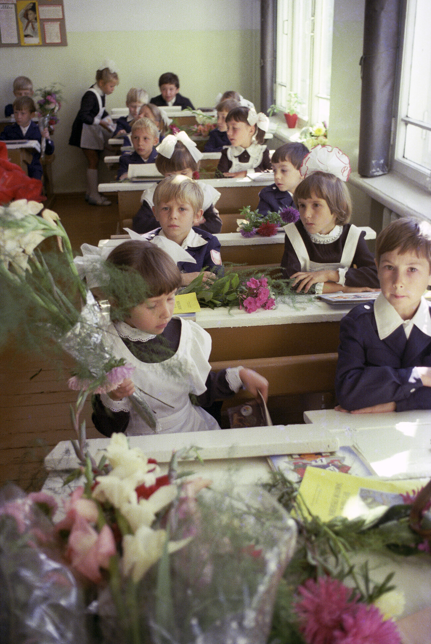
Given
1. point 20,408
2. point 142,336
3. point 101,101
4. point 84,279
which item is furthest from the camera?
point 101,101

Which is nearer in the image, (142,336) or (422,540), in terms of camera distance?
(422,540)

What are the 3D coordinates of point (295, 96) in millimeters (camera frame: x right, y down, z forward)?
(894, -2528, 6422)

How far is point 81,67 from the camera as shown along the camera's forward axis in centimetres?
786

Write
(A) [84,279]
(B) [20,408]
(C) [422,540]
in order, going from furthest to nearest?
1. (B) [20,408]
2. (A) [84,279]
3. (C) [422,540]

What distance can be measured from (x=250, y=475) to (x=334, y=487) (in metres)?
0.16

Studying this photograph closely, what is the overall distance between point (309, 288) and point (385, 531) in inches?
55.2

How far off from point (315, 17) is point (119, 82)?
3.36 metres

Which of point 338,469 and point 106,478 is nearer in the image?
point 106,478

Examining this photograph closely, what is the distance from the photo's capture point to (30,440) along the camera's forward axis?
96.7 inches

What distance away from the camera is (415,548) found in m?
0.87

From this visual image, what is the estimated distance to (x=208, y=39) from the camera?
8086 mm

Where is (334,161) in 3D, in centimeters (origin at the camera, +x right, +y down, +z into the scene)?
(52, -70, 249)

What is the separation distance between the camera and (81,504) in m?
0.66

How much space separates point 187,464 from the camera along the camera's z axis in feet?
3.74

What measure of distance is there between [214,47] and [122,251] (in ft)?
25.2

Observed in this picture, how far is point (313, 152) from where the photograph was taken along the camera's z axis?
252 cm

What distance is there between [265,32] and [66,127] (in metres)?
2.99

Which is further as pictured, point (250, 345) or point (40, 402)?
point (40, 402)

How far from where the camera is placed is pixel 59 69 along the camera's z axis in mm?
7832

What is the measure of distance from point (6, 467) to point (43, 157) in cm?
562

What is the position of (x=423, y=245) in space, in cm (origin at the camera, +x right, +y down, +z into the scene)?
(57, -21, 157)

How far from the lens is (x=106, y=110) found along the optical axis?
8078 mm
